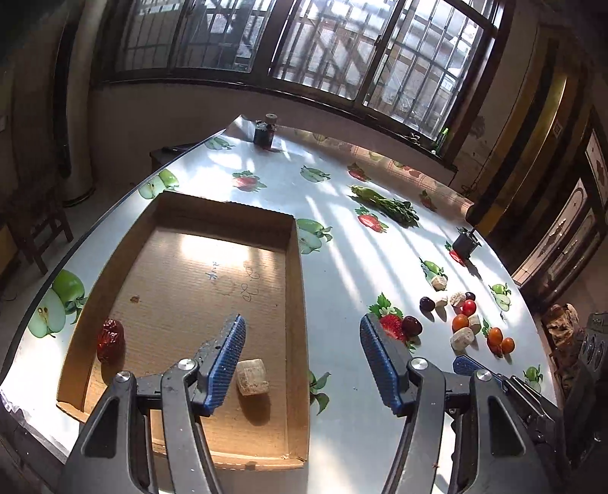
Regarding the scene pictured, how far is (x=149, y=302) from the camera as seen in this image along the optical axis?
199 millimetres

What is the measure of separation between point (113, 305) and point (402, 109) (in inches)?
61.72

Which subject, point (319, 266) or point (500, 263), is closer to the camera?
point (319, 266)

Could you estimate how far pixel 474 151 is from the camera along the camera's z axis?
111.8cm

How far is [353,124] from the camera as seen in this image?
3.658 feet

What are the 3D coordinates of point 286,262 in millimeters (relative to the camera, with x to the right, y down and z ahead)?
(-22, 9, 301)

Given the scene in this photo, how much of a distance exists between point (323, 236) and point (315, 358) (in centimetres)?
20.3

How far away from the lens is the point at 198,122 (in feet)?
3.663

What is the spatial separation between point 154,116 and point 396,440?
68.10 inches

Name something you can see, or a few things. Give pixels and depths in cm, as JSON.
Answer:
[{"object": "dark date", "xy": [411, 325], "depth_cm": 27.1}, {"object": "slick tablecloth", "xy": [342, 243], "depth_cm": 37.4}, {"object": "shallow cardboard tray", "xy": [300, 304], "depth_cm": 22.5}]

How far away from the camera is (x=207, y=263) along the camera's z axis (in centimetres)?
26.0

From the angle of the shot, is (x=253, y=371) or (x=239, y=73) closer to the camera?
(x=253, y=371)

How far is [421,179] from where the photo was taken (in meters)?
0.673

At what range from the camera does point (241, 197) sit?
1.263 feet

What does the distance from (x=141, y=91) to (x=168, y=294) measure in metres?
1.564

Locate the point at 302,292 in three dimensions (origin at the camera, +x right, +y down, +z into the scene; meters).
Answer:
(0.000, 0.036, 0.231)

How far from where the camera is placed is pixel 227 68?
1048 millimetres

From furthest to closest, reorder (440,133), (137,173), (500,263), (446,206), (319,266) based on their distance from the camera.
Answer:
1. (137,173)
2. (440,133)
3. (446,206)
4. (500,263)
5. (319,266)
